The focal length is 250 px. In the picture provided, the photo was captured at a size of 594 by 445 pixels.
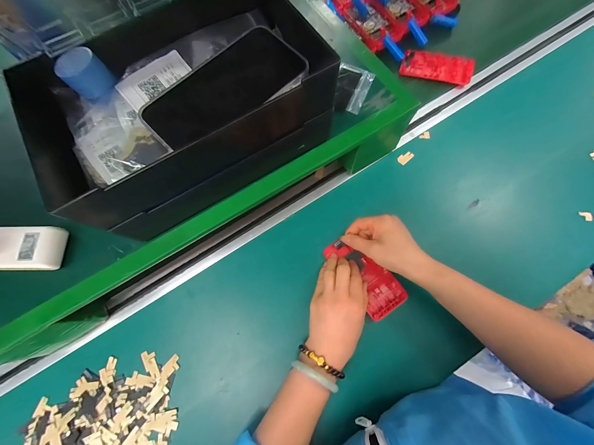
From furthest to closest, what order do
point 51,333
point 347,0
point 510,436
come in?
point 347,0
point 51,333
point 510,436

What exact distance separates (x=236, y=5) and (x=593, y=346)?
51.9cm

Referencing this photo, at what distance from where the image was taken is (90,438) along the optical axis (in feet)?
1.055

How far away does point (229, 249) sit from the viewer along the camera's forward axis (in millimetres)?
392

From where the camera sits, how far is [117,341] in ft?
1.177

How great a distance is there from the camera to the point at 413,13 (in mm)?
489

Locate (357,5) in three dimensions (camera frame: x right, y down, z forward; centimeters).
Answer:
(11.8, -42.5, 49.3)

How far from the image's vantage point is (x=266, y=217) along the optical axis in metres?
0.407

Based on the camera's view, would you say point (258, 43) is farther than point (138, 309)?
No

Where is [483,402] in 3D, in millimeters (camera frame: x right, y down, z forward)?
(173, 168, 235)

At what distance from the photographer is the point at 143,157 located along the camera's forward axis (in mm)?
229

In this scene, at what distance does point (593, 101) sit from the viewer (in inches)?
17.06

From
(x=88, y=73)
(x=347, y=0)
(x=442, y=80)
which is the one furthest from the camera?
(x=347, y=0)

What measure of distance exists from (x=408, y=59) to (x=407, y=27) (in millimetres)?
59

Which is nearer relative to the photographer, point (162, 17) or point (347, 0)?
point (162, 17)

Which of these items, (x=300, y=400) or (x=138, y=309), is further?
(x=138, y=309)

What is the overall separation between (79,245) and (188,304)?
0.151m

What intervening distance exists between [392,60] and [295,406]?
0.579m

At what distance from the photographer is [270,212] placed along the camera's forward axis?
16.08 inches

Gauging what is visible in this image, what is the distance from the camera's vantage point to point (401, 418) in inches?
9.80

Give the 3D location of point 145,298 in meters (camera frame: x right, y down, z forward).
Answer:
(-0.223, 0.112, 0.370)

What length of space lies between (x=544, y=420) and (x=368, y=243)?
0.212m

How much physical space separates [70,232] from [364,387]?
40.7 cm
